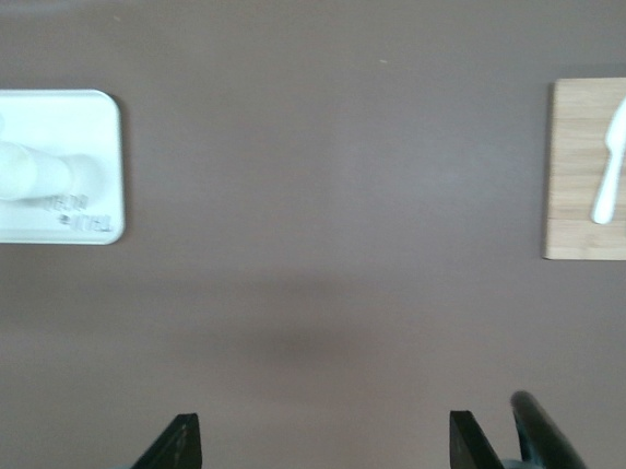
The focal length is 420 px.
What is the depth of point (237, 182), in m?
0.610
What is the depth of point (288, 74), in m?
0.587
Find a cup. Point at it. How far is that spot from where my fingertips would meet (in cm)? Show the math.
Where the fingertips would meet: at (324, 418), depth ≈ 16.4 cm
Cup: at (33, 174), depth ≈ 56.4 cm
Ahead = object depth - fingertip depth = 56.4 - 16.4 = 40.0 cm
Right of the fingertips ≈ -41.9 cm
Down from the fingertips ≈ -18.1 cm
Distance = sqrt(ahead^2 + right^2 + down^2) = sqrt(40.0^2 + (-41.9)^2 + (-18.1)^2) = 60.7 cm
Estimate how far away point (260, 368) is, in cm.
63.8
